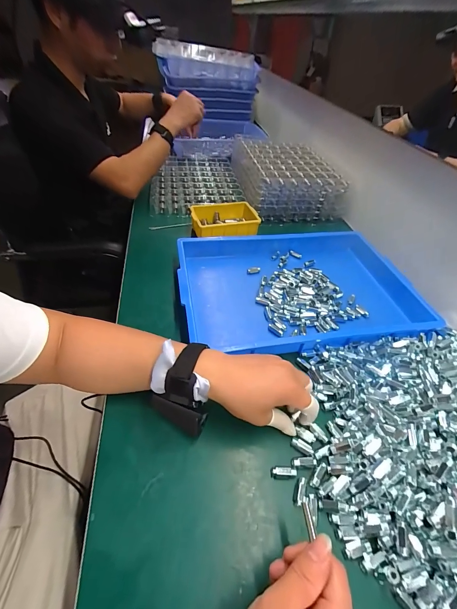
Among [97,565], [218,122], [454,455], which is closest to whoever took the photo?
[97,565]

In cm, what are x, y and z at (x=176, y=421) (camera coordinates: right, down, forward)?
(-6.4, 14.4, 34.3)

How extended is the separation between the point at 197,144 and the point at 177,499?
100.7 cm

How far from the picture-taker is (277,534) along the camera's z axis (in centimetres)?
28.8

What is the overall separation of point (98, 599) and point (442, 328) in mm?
577

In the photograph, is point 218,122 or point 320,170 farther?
point 218,122

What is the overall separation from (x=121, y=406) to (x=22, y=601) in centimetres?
26.7

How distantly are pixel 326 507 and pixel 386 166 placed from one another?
0.679m

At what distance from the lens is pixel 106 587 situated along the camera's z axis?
0.827 feet

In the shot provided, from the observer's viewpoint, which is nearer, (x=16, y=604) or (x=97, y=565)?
(x=97, y=565)

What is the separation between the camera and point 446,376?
0.380 m

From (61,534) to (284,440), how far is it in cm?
35.0

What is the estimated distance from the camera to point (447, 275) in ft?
1.727

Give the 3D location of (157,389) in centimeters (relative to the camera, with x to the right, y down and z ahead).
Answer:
(-8.2, 9.8, 32.1)

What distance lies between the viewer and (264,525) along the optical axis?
293 millimetres

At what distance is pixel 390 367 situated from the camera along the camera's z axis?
0.399 meters

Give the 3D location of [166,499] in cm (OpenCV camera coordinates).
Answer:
(-6.7, 21.2, 30.2)

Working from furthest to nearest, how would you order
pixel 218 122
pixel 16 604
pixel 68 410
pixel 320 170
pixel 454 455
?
pixel 218 122
pixel 320 170
pixel 68 410
pixel 16 604
pixel 454 455

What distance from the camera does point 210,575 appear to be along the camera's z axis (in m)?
0.262

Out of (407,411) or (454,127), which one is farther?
(454,127)

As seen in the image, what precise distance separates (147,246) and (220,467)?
486 mm

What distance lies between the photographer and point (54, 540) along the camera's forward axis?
0.392 m

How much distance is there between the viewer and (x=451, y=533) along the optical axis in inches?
10.51
